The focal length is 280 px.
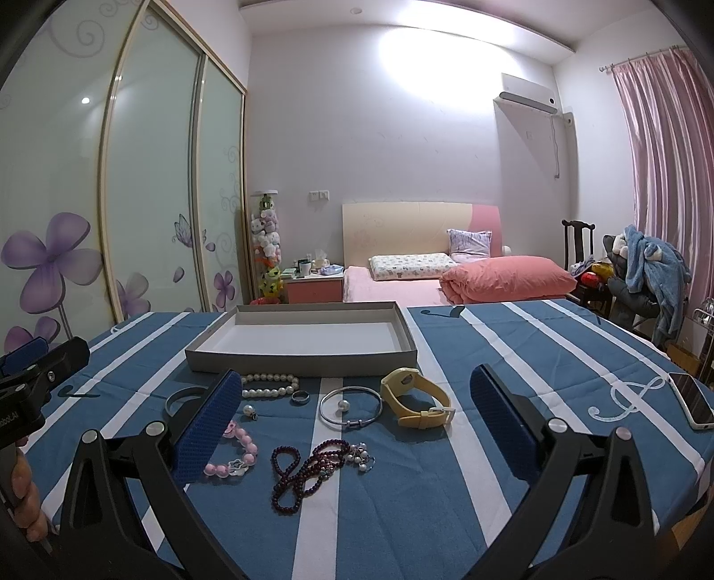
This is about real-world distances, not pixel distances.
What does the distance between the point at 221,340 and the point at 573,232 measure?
2.931 m

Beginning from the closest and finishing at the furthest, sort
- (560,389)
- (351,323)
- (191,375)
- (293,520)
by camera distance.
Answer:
(293,520), (560,389), (191,375), (351,323)

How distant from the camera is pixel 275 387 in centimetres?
32.2

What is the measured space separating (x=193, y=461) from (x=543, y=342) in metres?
0.489

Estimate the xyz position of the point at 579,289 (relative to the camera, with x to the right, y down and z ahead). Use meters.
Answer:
(1.814, -0.003, 1.708)

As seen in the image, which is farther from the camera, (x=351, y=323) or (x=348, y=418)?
(x=351, y=323)

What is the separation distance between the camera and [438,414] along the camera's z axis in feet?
0.786

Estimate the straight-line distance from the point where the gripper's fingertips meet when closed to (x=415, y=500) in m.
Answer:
0.138

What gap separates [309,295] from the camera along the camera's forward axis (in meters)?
2.162

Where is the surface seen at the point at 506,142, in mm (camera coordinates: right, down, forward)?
(1511, -1486, 2193)

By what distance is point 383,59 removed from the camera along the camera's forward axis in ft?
6.479

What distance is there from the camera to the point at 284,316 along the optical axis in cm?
53.0

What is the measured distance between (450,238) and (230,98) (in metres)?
2.296

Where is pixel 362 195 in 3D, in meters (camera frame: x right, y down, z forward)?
(0.045, -0.830, 2.328)

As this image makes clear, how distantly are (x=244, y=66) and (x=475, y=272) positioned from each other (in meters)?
2.724

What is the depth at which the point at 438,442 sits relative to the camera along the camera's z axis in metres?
0.223

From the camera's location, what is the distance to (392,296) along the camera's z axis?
5.442ft

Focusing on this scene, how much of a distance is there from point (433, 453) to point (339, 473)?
85 millimetres

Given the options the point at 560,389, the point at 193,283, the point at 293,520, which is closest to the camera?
the point at 293,520

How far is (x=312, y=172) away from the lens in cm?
226.6

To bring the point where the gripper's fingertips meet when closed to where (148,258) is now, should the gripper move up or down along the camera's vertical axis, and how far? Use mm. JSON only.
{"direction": "up", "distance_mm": 191}

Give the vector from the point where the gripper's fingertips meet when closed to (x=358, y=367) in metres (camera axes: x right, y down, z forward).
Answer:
(0.001, 0.062, 0.209)

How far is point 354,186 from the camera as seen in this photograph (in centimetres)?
230.7

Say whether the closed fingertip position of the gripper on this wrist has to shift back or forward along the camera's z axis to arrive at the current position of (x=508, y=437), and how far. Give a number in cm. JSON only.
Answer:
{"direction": "back", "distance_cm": 5.9}

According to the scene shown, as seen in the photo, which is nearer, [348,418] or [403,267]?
[348,418]

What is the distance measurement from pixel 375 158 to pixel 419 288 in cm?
127.0

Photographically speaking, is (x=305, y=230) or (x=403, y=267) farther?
(x=305, y=230)
